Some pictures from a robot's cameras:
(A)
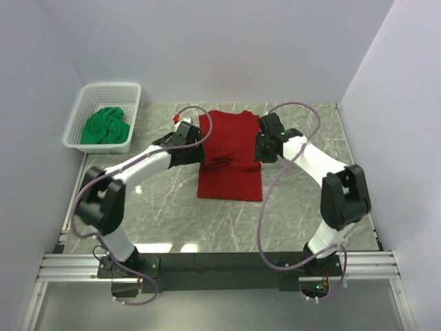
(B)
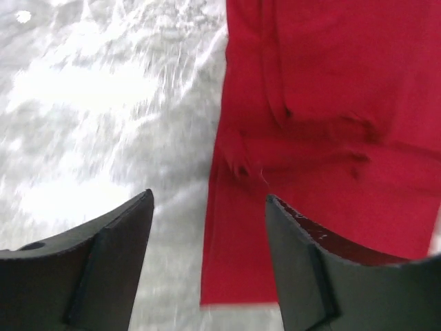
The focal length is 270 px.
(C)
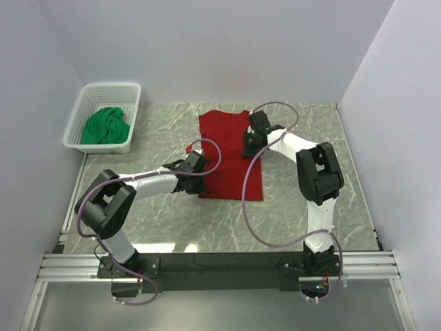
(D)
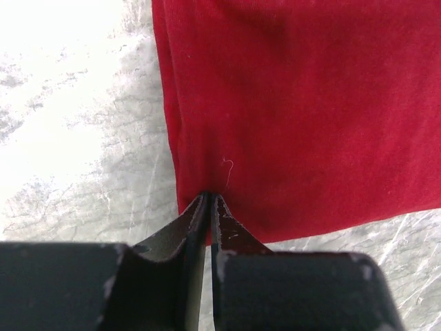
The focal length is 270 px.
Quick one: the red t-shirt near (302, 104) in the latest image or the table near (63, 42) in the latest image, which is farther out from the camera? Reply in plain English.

It's the red t-shirt.

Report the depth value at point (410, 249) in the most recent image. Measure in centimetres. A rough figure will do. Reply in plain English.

22 cm or so.

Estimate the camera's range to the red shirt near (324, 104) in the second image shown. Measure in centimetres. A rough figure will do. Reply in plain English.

About 23 cm.

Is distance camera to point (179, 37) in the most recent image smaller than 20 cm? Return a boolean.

True

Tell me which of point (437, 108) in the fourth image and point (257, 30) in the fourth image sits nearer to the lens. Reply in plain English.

The nearer one is point (257, 30) in the fourth image.

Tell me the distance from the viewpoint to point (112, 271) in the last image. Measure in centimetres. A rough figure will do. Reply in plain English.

Somewhere near 3 cm.

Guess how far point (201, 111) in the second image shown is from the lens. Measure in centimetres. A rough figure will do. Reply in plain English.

That's 22 cm.

